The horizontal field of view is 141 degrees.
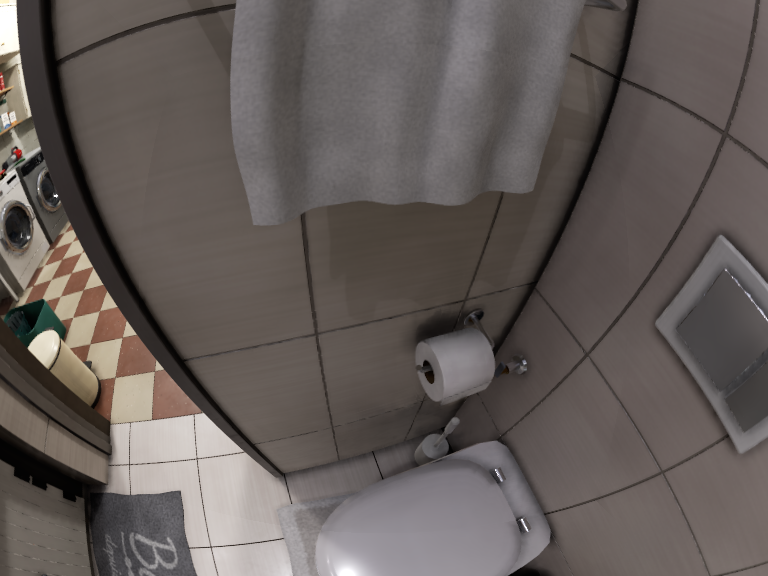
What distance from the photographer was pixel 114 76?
0.459 ft

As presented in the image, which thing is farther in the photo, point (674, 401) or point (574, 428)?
point (574, 428)

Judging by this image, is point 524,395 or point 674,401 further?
point 524,395

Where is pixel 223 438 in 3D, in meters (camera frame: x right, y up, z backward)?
(-0.622, -0.583, -1.003)

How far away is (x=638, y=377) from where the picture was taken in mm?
351

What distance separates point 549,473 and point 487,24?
2.596ft

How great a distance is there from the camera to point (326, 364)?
517 millimetres

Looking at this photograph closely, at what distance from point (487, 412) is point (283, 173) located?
82.7 centimetres

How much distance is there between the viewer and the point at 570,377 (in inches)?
19.53

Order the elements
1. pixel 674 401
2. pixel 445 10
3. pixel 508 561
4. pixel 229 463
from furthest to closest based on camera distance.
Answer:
pixel 229 463 → pixel 508 561 → pixel 674 401 → pixel 445 10

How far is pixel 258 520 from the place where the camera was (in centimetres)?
80.7

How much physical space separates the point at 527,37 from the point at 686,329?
0.38 metres

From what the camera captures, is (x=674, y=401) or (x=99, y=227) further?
(x=674, y=401)

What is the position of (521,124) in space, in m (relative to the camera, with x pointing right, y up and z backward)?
(0.114, 0.136, -0.217)

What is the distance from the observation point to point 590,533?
41.8 cm

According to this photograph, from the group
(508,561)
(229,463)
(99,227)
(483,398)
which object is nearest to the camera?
(99,227)

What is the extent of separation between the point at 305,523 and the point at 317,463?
229 mm

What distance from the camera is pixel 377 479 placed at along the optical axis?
971 mm

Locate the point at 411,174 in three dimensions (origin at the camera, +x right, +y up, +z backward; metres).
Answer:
(0.020, 0.083, -0.217)

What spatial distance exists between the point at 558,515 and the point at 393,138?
829mm

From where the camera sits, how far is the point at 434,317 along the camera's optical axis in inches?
20.80

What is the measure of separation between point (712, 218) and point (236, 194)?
529mm

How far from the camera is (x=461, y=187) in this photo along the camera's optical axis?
0.23 m
